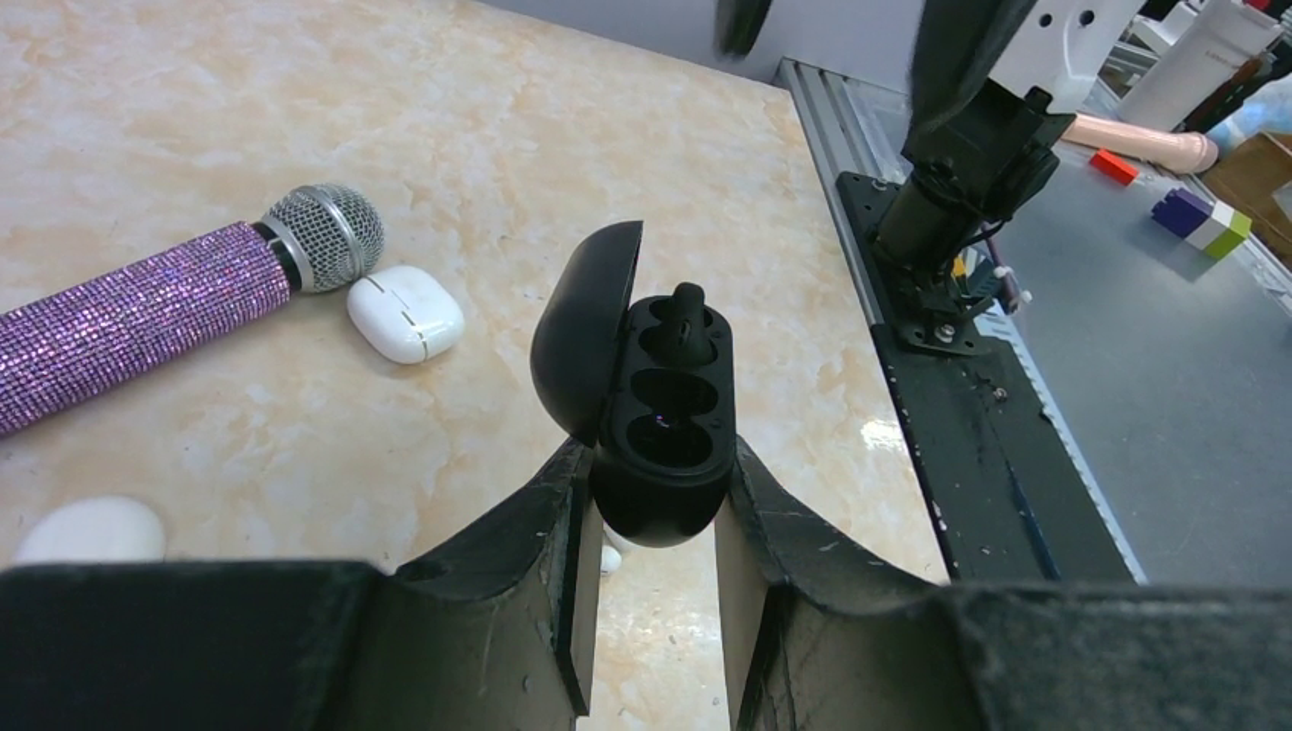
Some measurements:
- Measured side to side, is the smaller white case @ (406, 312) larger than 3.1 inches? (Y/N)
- N
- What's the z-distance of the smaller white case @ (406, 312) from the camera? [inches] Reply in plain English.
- The camera is 12.2 inches from the smaller white case @ (406, 312).
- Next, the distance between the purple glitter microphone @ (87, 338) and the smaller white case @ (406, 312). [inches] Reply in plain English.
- About 4.6 inches.
